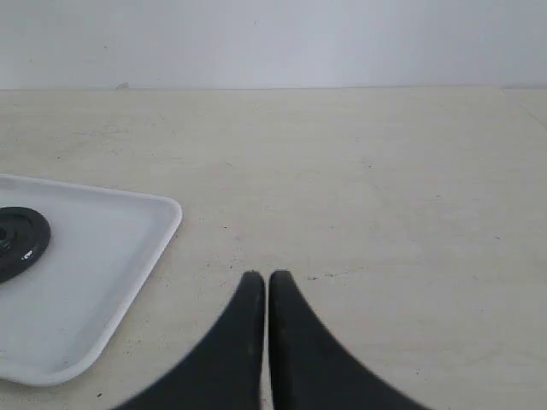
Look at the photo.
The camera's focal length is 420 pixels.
The gripper must shift which way to line up with the tray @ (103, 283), left or right?
=> left
The gripper must shift which way to line up with the plate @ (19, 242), left or right?
=> left
Range to the plate?
=> 36.3 cm
